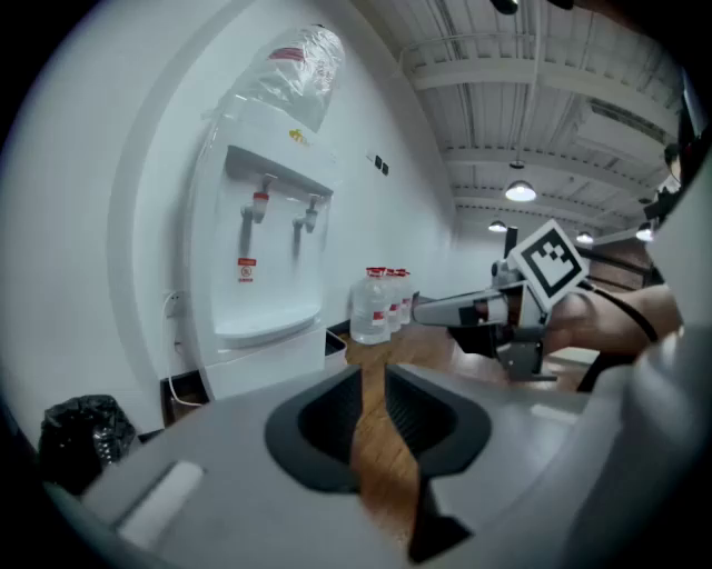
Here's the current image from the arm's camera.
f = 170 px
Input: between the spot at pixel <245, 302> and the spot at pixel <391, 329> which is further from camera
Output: spot at pixel <391, 329>
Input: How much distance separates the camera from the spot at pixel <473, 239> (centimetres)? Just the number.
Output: 385.9
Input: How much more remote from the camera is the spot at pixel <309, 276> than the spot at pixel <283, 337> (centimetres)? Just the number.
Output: 7.7
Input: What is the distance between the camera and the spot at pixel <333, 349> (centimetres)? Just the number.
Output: 72.3
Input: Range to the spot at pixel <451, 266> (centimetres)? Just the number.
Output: 407.5
